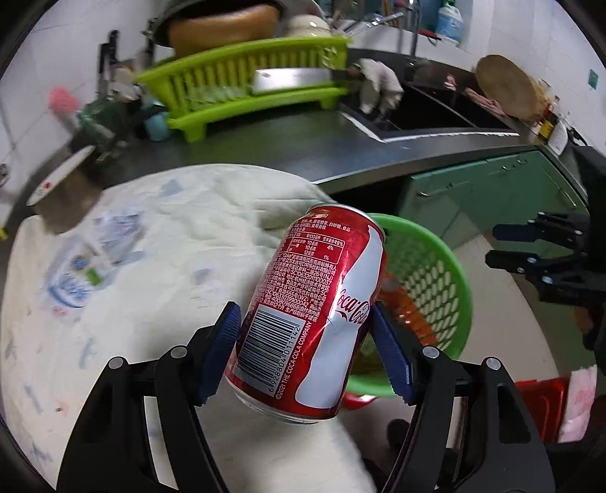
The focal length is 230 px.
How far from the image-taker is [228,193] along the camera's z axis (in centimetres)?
28.3

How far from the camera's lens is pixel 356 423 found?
69.8 centimetres

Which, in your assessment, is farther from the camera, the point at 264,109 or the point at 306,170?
the point at 264,109

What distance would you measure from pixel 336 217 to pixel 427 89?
0.97 metres

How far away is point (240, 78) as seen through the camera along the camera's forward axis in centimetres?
33.0

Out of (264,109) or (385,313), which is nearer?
(385,313)

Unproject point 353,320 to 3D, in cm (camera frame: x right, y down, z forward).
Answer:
(2.1, 3.4, 9.9)

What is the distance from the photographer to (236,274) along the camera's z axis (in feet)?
0.73

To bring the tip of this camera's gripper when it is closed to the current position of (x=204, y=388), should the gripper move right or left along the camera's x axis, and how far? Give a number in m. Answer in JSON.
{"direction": "left", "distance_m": 0.034}

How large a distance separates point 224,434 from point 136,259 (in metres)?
0.22

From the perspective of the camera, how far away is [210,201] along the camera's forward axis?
27.4cm

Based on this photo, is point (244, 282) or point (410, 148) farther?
point (410, 148)

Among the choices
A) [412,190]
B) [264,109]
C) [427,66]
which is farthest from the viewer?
[427,66]

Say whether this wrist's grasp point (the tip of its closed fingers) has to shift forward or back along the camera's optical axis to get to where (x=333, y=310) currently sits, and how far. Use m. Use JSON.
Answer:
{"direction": "back", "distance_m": 0.034}

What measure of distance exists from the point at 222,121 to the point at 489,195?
930 mm

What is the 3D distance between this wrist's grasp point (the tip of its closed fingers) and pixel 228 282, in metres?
0.11

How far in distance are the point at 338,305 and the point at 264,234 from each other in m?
0.22

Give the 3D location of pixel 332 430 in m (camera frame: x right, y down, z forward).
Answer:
(0.023, 0.157, 0.150)

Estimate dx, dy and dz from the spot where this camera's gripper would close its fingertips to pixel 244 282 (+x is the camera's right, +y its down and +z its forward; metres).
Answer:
(-0.058, 0.001, 0.089)

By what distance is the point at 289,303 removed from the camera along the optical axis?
0.327 feet

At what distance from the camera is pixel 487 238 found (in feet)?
3.89

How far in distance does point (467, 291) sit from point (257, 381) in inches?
12.70

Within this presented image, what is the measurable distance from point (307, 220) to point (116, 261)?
26.9cm

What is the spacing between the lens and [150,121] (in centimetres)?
37.5

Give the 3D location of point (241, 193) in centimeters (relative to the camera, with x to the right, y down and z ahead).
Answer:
(-8.1, -6.5, 28.5)

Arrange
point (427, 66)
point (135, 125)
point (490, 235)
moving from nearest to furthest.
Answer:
point (135, 125) → point (427, 66) → point (490, 235)

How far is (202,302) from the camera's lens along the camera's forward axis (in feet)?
0.67
